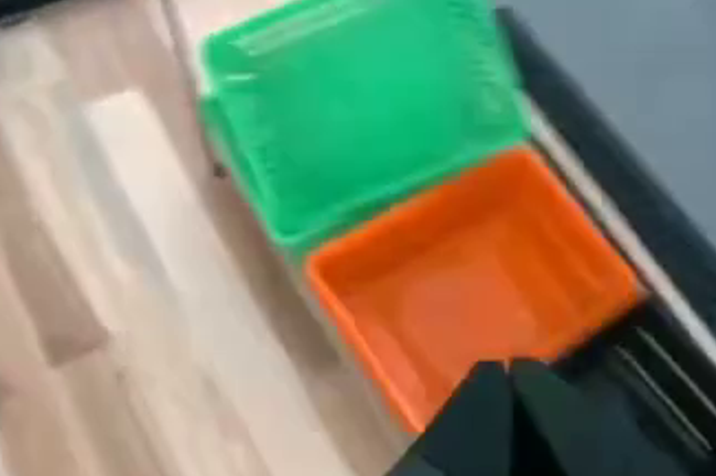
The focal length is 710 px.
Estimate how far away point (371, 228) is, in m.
0.390
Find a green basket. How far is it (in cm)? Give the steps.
Position in the image: (364, 80)
Opposite edges: (227, 158), (501, 42)
Span in the image = sqrt((501 - 227)^2 + (158 - 42)^2) = 298 px
Real span: about 17.3 cm
Depth = focal length * real span / span in the image = 710 * 17.3 / 298 = 41.2 cm
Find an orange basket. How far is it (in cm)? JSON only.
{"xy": [481, 274], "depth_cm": 45.6}
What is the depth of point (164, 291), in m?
0.477
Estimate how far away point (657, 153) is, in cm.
177.1
